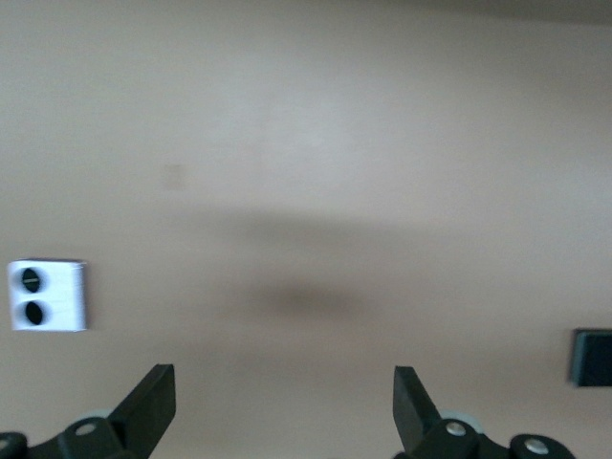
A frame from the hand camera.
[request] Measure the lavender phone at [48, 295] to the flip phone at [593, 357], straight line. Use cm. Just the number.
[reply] 66.4
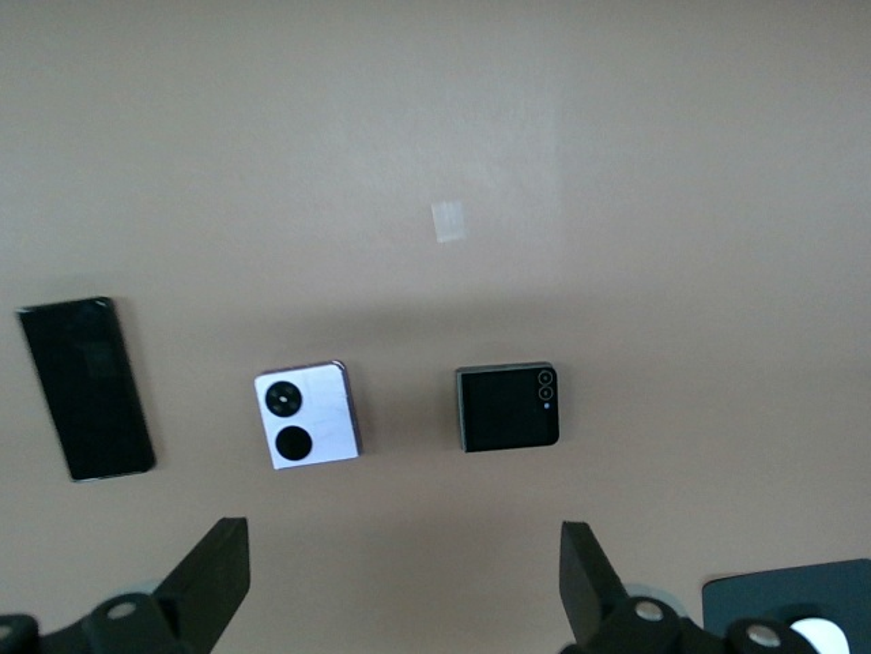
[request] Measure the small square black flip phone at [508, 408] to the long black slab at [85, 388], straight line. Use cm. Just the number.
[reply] 35.8
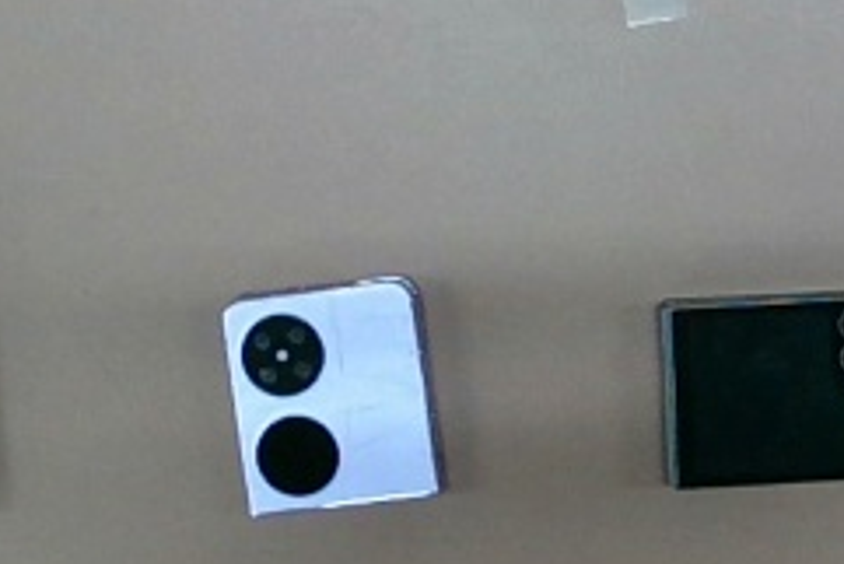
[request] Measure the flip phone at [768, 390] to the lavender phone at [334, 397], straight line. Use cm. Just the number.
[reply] 16.5
